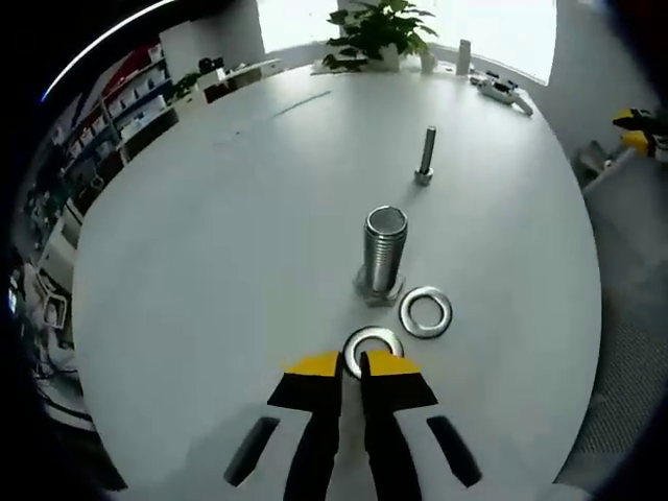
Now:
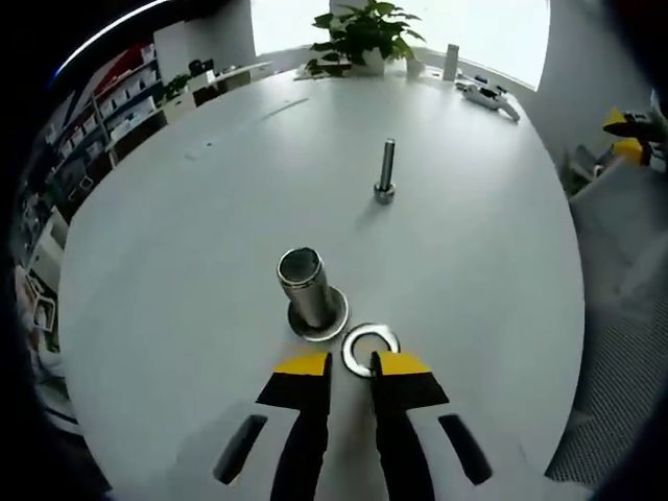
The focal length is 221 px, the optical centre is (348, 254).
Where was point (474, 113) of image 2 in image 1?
[488, 107]
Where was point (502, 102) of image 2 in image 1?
[515, 97]
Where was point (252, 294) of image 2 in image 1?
[305, 266]
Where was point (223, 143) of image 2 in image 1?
[251, 132]
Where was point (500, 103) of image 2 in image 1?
[513, 98]
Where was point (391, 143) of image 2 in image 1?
[433, 130]
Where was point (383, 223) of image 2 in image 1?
[424, 203]
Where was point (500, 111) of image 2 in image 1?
[513, 105]
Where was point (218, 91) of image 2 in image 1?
[229, 88]
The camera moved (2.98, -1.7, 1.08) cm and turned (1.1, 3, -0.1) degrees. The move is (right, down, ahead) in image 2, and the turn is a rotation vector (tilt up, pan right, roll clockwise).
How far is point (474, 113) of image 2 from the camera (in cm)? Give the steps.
In image 1: (488, 107)
Lens distortion: too large to triangulate
Depth by eye ≈ 41.4 cm
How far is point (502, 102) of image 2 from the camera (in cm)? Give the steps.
In image 1: (515, 97)
Lens distortion: too large to triangulate
Depth by eye ≈ 45.1 cm
